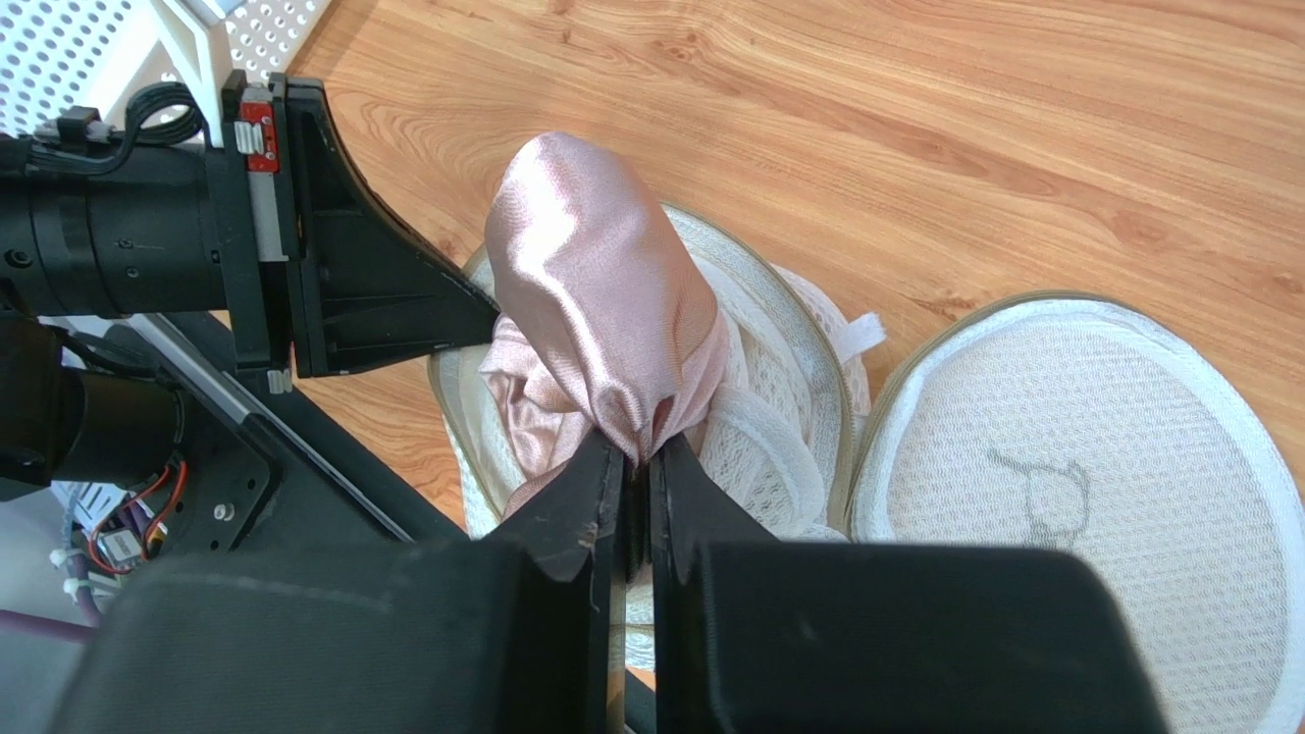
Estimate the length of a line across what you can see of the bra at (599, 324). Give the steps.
Real size ≈ 6.6 cm
Edge pixels: (565, 133), (623, 452)
Size in the image = √((623 - 565)² + (452 - 133)²) = 324 px
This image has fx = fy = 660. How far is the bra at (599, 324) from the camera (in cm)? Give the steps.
Depth = focal length × real size / size in the image = 660 × 6.6 / 324 = 13.4 cm
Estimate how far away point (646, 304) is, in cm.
12.8
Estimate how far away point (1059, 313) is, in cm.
25.6
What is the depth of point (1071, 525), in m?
0.239
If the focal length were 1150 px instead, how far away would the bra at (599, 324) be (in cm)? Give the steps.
Depth = focal length × real size / size in the image = 1150 × 6.6 / 324 = 23.4 cm
